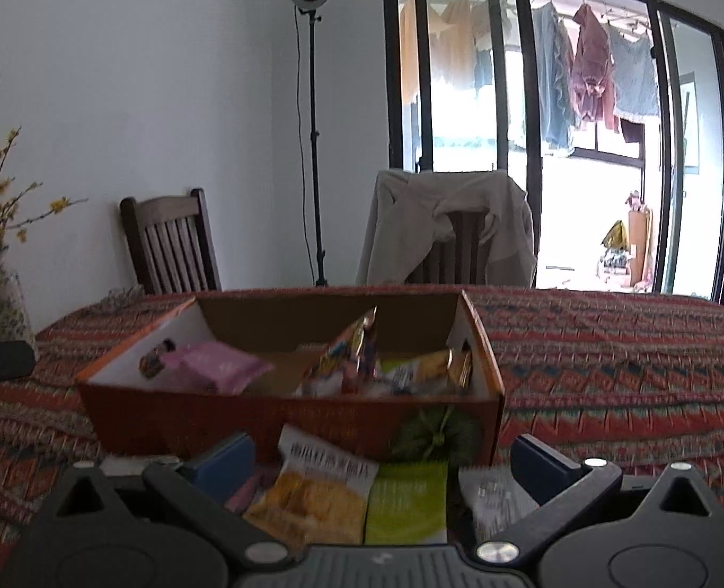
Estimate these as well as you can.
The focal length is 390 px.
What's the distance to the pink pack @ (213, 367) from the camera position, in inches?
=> Roughly 13.2 in
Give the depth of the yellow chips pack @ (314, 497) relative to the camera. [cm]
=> Roughly 18.3 cm
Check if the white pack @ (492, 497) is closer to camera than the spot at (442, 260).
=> Yes
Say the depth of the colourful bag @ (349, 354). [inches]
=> Roughly 11.7 in
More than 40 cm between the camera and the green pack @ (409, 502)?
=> No
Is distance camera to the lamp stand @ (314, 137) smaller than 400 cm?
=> Yes
